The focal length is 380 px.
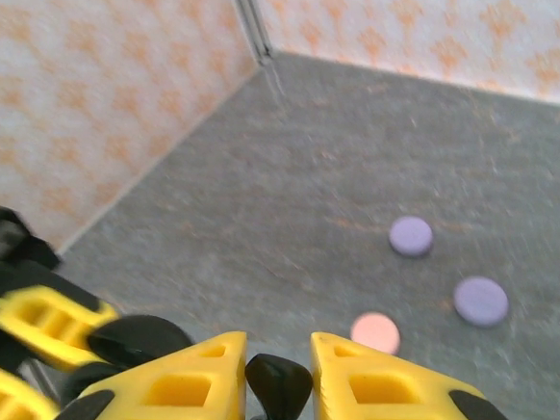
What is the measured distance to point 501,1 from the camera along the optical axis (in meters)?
0.496

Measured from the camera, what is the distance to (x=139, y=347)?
0.130 meters

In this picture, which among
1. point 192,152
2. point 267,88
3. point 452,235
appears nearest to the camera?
point 452,235

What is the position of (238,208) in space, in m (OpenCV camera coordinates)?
(-0.064, -0.002, 0.576)

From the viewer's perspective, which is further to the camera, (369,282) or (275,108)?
(275,108)

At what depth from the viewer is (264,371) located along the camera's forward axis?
93 millimetres

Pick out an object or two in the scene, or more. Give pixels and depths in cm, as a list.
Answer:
- black earbud [278,389]: 9.0 cm

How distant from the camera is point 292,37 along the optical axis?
0.803m

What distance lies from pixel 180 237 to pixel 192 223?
2.9 cm

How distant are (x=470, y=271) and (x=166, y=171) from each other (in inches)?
20.20

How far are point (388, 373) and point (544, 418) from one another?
358 mm

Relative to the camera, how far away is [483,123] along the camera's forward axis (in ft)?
1.759

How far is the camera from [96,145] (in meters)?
0.695

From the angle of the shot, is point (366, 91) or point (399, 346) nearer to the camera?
point (399, 346)

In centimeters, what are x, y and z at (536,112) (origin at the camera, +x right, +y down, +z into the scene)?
(35.9, -13.7, 52.1)

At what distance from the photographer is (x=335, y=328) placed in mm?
421

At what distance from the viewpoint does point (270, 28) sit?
0.831 m

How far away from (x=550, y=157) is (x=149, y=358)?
0.531 metres
